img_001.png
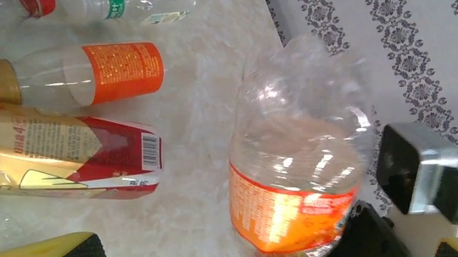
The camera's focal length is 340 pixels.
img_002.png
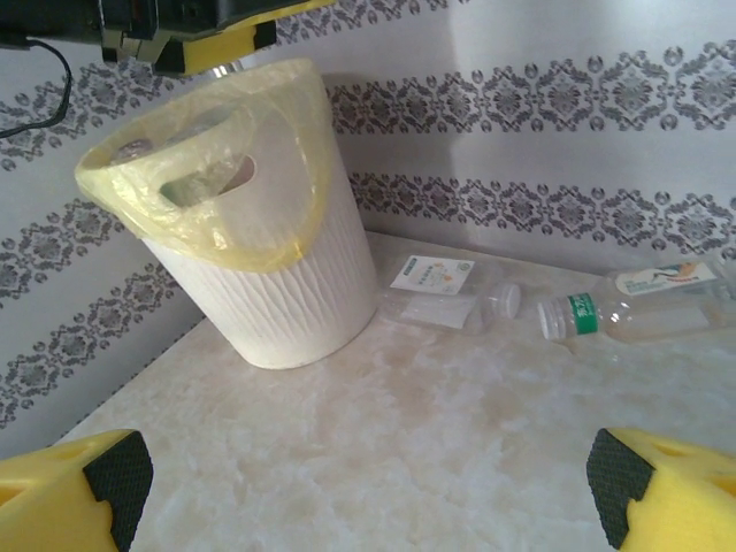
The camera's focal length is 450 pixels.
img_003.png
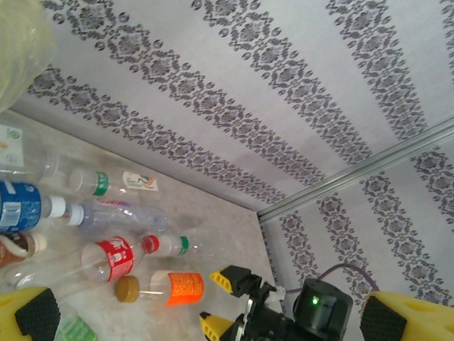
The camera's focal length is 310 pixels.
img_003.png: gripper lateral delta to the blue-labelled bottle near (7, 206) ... 9.2 inches to the left
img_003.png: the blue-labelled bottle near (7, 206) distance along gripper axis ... 9.5 inches
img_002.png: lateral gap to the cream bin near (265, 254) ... 3.9 inches to the left
